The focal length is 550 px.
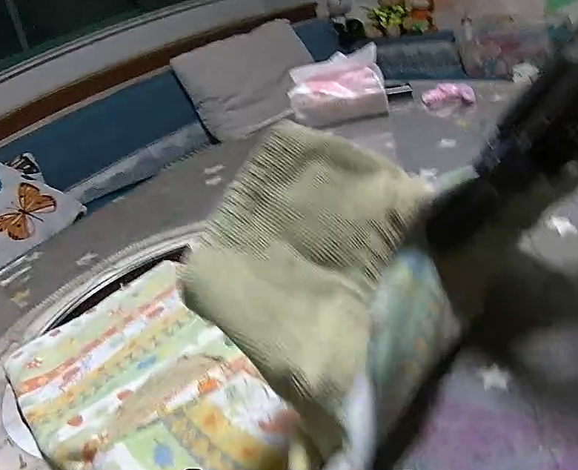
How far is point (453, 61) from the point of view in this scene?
84.40 inches

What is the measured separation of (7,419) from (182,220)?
0.882ft

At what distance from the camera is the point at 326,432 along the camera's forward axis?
164mm

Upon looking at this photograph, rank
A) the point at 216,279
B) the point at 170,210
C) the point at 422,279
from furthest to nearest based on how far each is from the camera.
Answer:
the point at 170,210 → the point at 422,279 → the point at 216,279

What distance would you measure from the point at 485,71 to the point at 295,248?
2088 mm

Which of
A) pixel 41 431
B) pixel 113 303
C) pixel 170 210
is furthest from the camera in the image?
pixel 170 210

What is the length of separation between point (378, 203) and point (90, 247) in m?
0.409

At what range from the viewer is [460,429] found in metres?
0.211

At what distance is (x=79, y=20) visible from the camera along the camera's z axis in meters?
2.612

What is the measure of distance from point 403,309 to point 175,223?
361 mm

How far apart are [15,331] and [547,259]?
40.9cm

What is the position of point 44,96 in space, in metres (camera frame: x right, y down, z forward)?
(-1.057, -0.652, 2.213)

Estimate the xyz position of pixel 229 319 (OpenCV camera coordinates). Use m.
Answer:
(-0.018, 0.026, 0.168)

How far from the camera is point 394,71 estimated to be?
7.920 ft

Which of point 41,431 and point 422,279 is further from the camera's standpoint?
point 41,431

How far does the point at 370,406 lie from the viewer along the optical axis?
169 millimetres

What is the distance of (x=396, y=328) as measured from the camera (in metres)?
0.200

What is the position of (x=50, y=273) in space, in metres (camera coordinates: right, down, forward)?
(-0.237, 0.031, 0.514)

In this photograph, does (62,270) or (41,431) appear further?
(62,270)

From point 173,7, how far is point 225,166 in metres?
2.524

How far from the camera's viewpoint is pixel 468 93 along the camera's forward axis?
0.661m

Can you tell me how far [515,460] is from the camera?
0.188 metres

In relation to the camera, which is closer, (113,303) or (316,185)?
(316,185)
